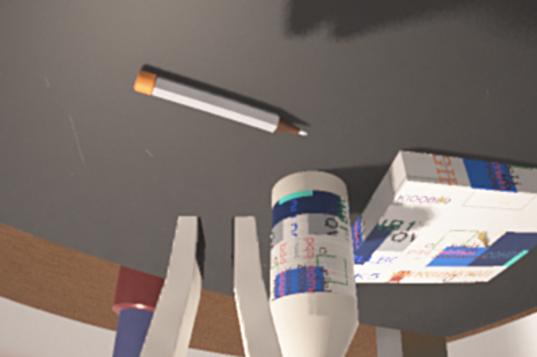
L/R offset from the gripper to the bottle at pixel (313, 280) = right 48 mm
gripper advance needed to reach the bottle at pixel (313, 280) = 15 mm
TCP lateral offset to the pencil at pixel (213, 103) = left 7 mm
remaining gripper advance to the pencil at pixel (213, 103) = 83 mm
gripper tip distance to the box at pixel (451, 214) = 190 mm
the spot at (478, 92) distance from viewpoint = 191 mm
